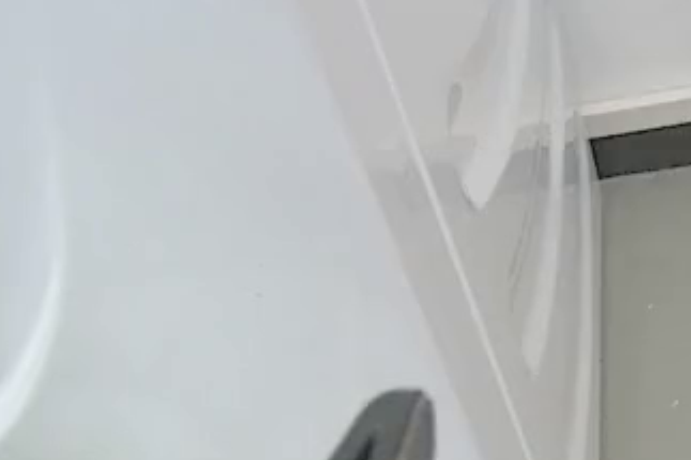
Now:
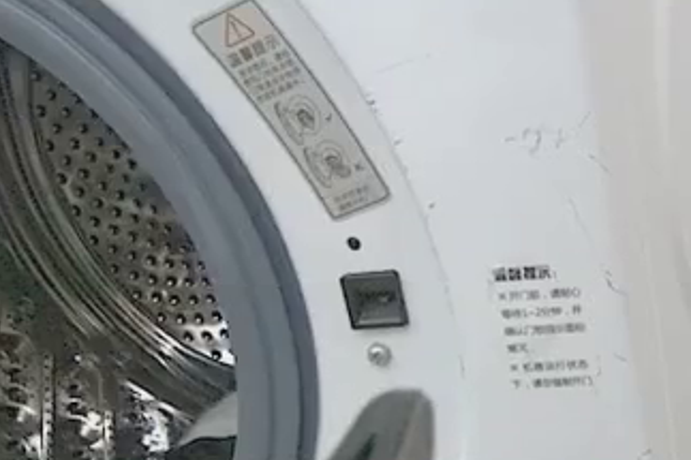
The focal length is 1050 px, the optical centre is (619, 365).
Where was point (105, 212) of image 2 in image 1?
out of view
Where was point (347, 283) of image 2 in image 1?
out of view
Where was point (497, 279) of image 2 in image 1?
out of view
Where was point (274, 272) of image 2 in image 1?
out of view
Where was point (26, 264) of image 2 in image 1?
out of view
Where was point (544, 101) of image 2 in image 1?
out of view
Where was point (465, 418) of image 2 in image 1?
out of view
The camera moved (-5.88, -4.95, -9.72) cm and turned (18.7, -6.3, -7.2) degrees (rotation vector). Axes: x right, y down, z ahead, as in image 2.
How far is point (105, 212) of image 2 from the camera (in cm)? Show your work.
Same point in image 1: out of view, so can't triangulate
Depth by eye ≈ 64.8 cm
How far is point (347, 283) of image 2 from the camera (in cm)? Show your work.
Same point in image 1: out of view, so can't triangulate
Depth by eye ≈ 39.1 cm
